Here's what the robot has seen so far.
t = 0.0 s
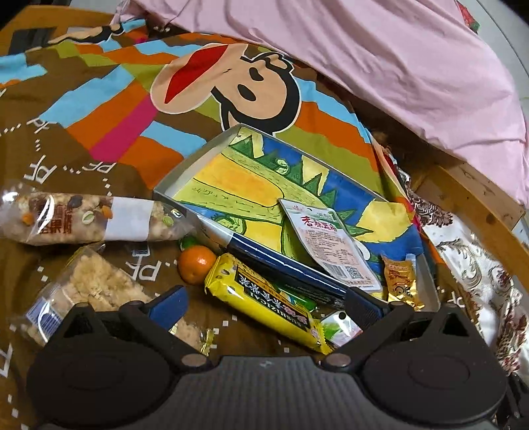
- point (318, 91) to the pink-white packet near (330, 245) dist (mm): 435
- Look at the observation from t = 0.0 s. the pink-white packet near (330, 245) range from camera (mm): 281
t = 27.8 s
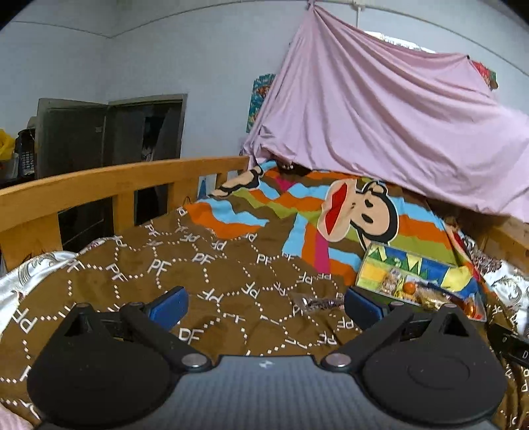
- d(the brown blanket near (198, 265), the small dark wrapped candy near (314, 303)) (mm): 215
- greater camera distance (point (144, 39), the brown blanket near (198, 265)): point (144, 39)
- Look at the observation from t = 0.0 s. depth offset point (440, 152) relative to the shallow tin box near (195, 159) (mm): 330
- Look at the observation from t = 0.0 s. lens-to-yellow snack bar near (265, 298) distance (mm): 170
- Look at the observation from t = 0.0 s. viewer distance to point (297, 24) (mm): 511
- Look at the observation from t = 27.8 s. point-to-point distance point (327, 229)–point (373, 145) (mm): 489
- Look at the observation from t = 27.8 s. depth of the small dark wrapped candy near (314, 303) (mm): 425
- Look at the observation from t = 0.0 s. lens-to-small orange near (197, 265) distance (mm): 181
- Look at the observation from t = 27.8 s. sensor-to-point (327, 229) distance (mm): 712
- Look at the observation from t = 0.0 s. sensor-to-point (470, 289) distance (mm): 317
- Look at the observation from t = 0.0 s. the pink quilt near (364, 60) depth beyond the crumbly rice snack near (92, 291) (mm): 401
